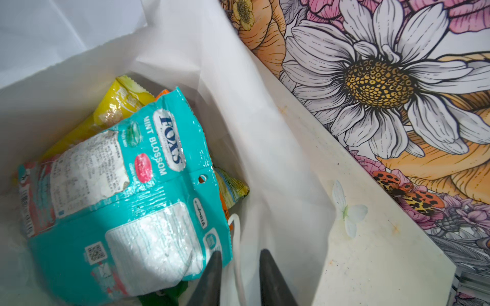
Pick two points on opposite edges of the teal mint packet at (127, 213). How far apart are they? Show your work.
Physical size ≈ 13.5 cm
Edge pixels: (92, 137), (162, 289)
Size in the image = sqrt((162 - 92)^2 + (289 - 137)^2) = 167 px
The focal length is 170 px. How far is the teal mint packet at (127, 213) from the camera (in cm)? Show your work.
Distance = focal length * physical size / size in the image = 170 * 13.5 / 167 = 13.7 cm
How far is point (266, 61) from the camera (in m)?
0.39
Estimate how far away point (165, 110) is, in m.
0.15
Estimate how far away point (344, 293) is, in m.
0.35
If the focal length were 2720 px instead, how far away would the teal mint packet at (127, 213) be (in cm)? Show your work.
Distance = focal length * physical size / size in the image = 2720 * 13.5 / 167 = 219.9 cm
